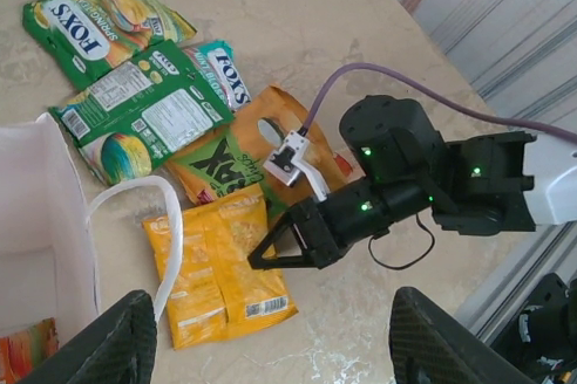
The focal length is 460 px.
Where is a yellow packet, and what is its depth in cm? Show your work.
Position in the image: (219, 301)
Endpoints: (200, 206), (237, 336)
Size in the image = sqrt((237 - 200)^2 + (336 - 206)^2) = 135 px
True size: about 13.8 cm
Depth = focal length * true size / size in the image = 460 * 13.8 / 135 = 47.0 cm
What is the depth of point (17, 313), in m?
0.414
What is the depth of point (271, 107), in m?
0.552
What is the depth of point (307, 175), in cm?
45.9
